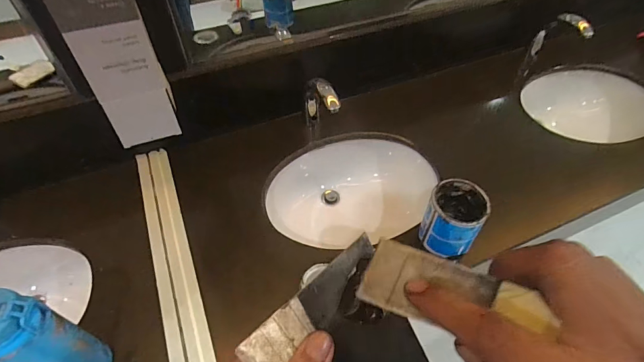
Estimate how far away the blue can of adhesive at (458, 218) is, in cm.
73.0
